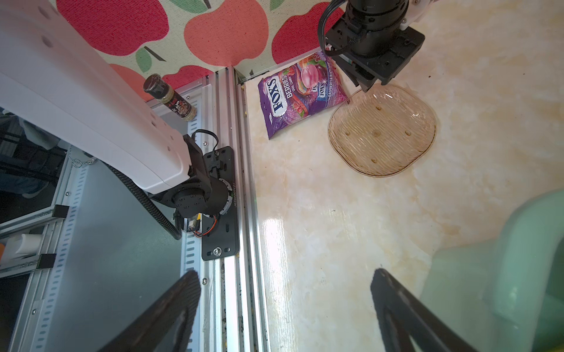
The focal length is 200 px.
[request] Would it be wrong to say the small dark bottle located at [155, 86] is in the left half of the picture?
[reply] No
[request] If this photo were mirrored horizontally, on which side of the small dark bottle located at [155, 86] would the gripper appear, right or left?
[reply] Left
